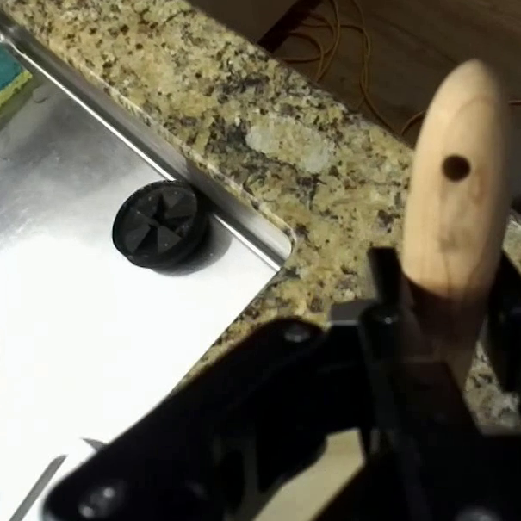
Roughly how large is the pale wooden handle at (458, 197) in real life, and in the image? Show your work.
Real size ~ 6.8 cm
Edge pixels: (436, 345), (480, 62)
Apparent size = sqrt((480 - 436)**2 + (345 - 62)**2) = 286 px
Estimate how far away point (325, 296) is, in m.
0.359
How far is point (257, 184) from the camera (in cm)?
39.6
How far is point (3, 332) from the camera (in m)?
0.581
